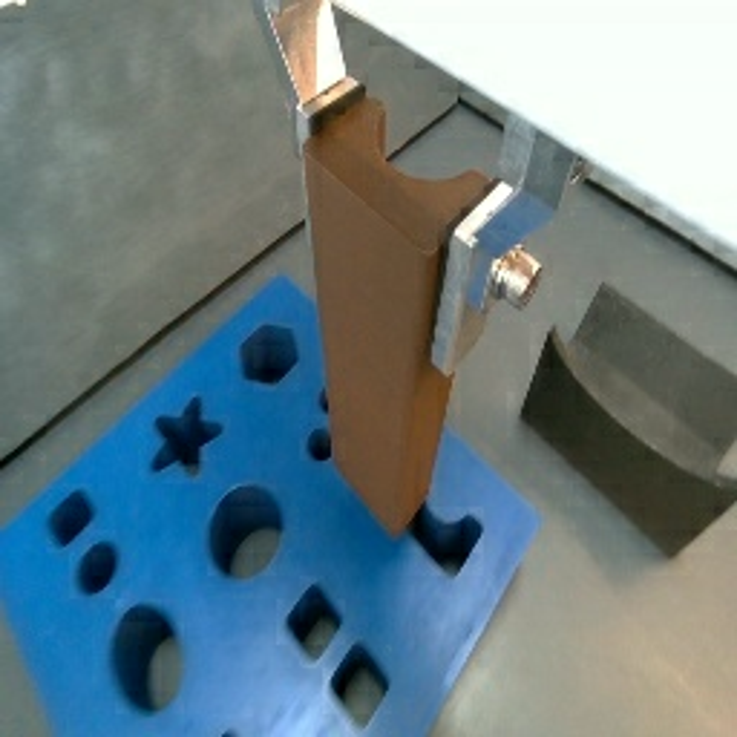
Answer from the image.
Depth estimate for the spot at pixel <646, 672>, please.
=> about 10.3 in
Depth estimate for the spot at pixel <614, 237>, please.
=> about 17.2 in
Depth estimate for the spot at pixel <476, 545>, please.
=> about 9.9 in
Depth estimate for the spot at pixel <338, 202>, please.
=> about 5.1 in
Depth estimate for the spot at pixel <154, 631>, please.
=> about 10.4 in
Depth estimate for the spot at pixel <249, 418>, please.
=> about 11.6 in
